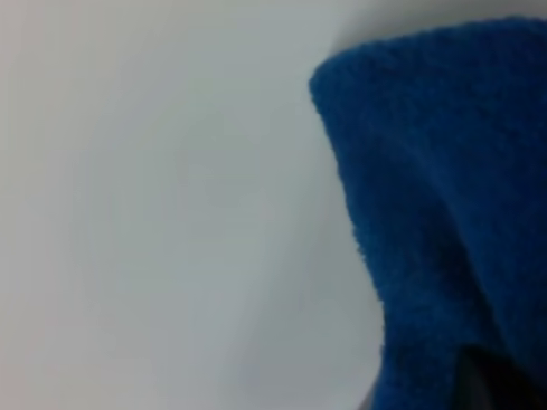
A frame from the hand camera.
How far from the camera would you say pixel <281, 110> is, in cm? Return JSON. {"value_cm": 14.3}
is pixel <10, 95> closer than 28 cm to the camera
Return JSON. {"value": true}
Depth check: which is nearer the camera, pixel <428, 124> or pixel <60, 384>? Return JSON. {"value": "pixel <428, 124>"}
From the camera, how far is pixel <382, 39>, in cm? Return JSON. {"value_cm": 13.3}
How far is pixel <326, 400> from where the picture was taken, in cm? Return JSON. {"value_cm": 15.2}
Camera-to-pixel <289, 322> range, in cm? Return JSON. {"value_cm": 15.1}
